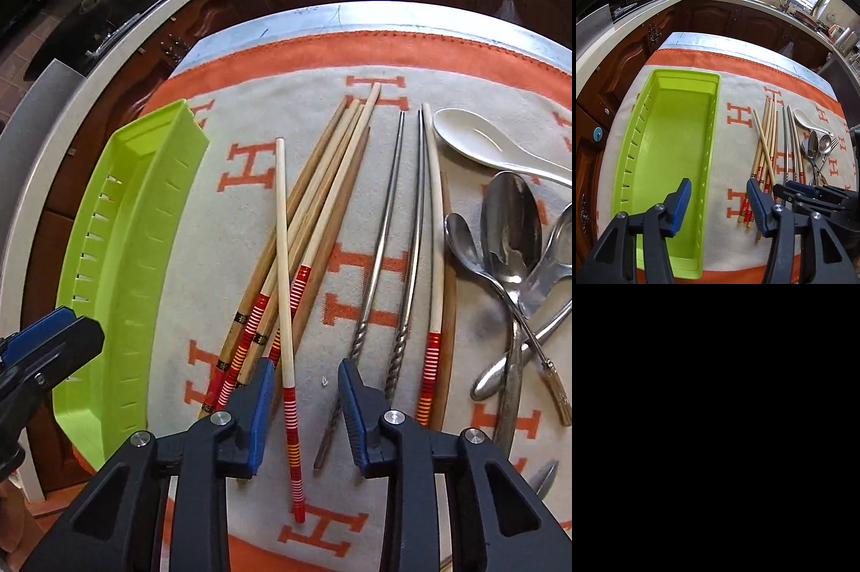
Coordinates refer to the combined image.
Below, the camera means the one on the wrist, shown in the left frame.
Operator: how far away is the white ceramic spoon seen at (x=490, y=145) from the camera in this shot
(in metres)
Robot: ~0.111 m
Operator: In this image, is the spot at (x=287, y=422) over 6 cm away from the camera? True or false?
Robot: true
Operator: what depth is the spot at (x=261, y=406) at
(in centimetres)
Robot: ~8.5 cm
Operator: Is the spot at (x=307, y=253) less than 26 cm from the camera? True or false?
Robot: true
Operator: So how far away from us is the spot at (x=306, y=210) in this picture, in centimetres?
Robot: ~15.2 cm
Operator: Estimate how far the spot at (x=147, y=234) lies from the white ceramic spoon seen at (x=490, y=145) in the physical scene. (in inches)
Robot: ~9.0 in
